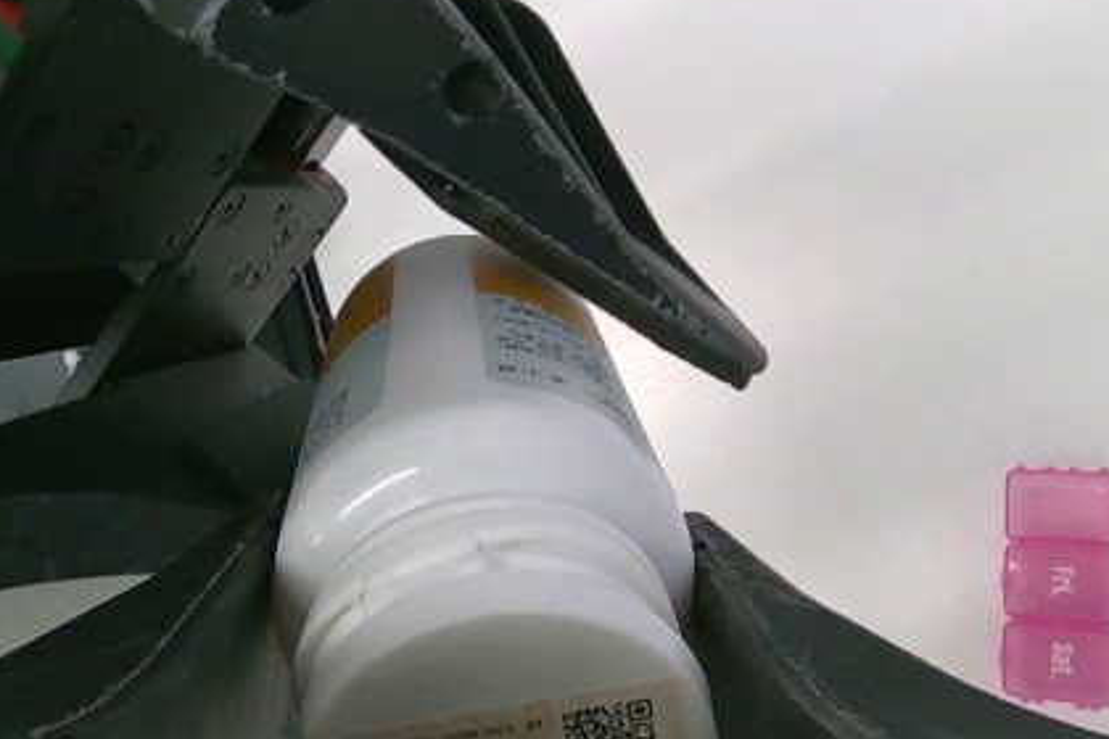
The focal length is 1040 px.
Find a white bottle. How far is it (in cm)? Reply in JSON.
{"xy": [484, 560], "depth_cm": 9.6}
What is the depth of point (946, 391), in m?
0.420
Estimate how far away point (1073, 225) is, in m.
0.414
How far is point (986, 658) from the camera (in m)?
0.393
